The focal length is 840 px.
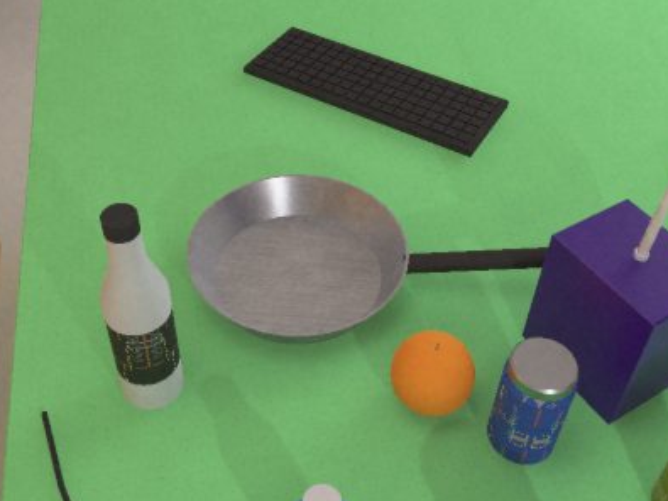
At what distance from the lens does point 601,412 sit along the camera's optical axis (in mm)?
818

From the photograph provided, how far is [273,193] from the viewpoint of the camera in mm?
988

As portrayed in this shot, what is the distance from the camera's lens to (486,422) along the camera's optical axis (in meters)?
0.817

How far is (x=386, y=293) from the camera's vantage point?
2.921ft

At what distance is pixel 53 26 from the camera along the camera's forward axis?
1279 mm

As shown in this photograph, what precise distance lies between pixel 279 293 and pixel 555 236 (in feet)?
0.997

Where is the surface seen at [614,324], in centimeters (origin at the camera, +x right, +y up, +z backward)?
(24.9, -6.5, -75.0)

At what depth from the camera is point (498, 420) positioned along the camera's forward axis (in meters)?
0.765

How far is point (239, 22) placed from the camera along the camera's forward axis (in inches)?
51.23

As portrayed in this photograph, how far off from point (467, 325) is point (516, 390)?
18.1 cm

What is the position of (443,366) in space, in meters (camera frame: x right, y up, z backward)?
(0.100, -0.105, -0.772)

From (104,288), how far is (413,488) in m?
0.328

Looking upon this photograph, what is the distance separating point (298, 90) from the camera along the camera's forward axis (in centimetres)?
117.1

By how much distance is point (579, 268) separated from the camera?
2.504 ft

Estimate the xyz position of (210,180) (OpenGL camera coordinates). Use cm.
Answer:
(-15.5, 8.8, -104.4)
